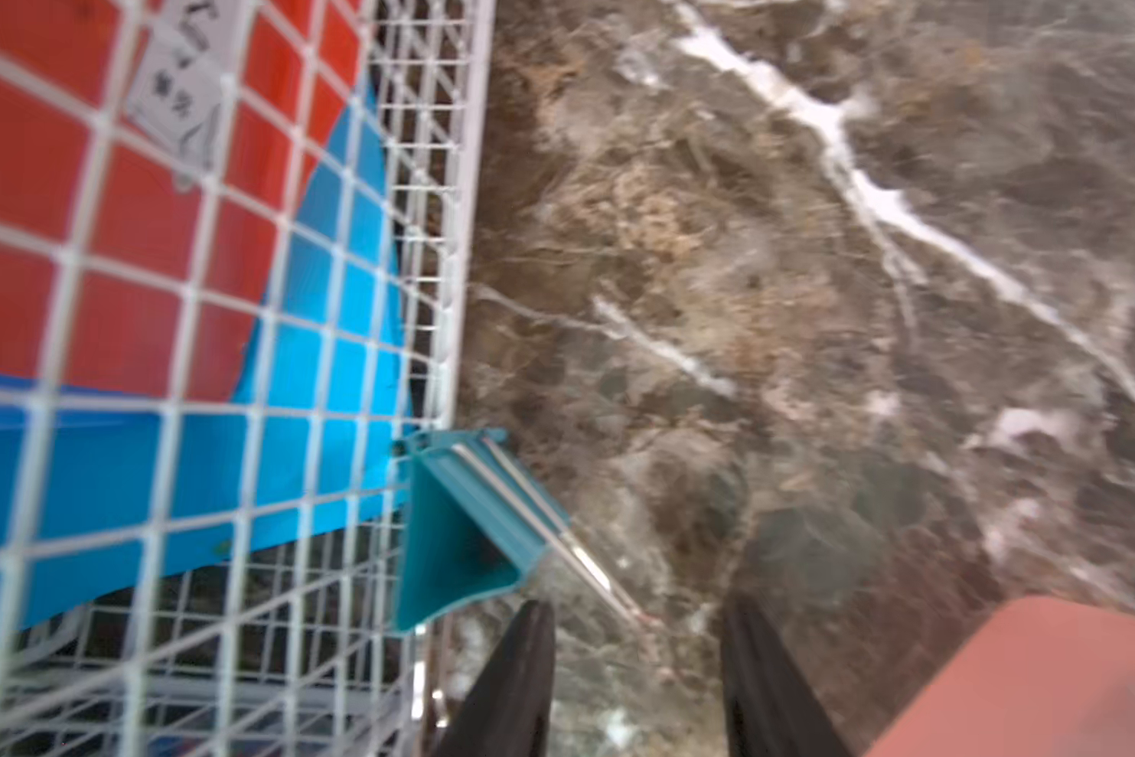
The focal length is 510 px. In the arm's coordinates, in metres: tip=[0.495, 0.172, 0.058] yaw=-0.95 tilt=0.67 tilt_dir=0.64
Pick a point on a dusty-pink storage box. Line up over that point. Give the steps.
Dusty-pink storage box: at (1111, 695)
Spot straight below the gripper: (636, 576)
Offset right in the image ≈ 0.120 m
Offset up in the image ≈ -0.026 m
Image right, in the arm's axes = (cos(yaw), sin(yaw)) = (cos(-0.95), sin(-0.95)) = (0.582, -0.813)
Image up, in the arm's axes = (-sin(yaw), cos(yaw)) = (0.813, 0.582)
Move = offset right × image right + offset up × image up = 0.120 × (0.582, -0.813) + (-0.026) × (0.813, 0.582) = (0.049, -0.113) m
New position = tip + move = (0.495, 0.172) + (0.049, -0.113) = (0.544, 0.059) m
Distance to move = √(0.049² + (-0.113)²) = 0.123 m
Lined up before moving (within 0.02 m)? 0.123 ≥ 0.02, so no
